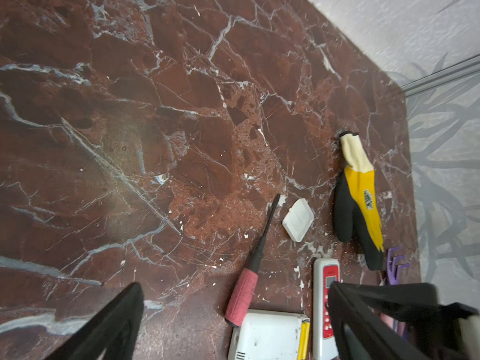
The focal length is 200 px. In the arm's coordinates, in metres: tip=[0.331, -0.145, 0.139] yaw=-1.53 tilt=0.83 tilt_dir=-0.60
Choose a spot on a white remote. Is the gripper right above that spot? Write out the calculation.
White remote: at (325, 268)
Going straight down, the gripper lands at: (161, 254)
Offset right in the image ≈ 0.246 m
Offset up in the image ≈ -0.040 m
Image right, in the arm's axes = (cos(yaw), sin(yaw)) = (cos(-1.53), sin(-1.53)) = (0.041, -0.999)
Image up, in the arm's axes = (-sin(yaw), cos(yaw)) = (0.999, 0.041)
Move = offset right * image right + offset up * image up = 0.246 * (0.041, -0.999) + (-0.040) * (0.999, 0.041) = (-0.030, -0.247) m
Target = tip + move = (0.331, -0.145) + (-0.030, -0.247) = (0.301, -0.392) m
Distance to move = sqrt((-0.030)^2 + (-0.247)^2) = 0.249 m
Lined up (within 0.02 m)? 0.249 >= 0.02, so no
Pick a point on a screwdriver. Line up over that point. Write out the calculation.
Screwdriver: at (241, 296)
Going straight down, the gripper lands at: (161, 254)
Offset right in the image ≈ 0.085 m
Offset up in the image ≈ -0.049 m
Image right, in the arm's axes = (cos(yaw), sin(yaw)) = (cos(-1.53), sin(-1.53)) = (0.041, -0.999)
Image up, in the arm's axes = (-sin(yaw), cos(yaw)) = (0.999, 0.041)
Move = offset right * image right + offset up * image up = 0.085 * (0.041, -0.999) + (-0.049) * (0.999, 0.041) = (-0.045, -0.087) m
Target = tip + move = (0.331, -0.145) + (-0.045, -0.087) = (0.286, -0.232) m
Distance to move = sqrt((-0.045)^2 + (-0.087)^2) = 0.098 m
Already lined up (within 0.02 m)? 0.098 >= 0.02, so no
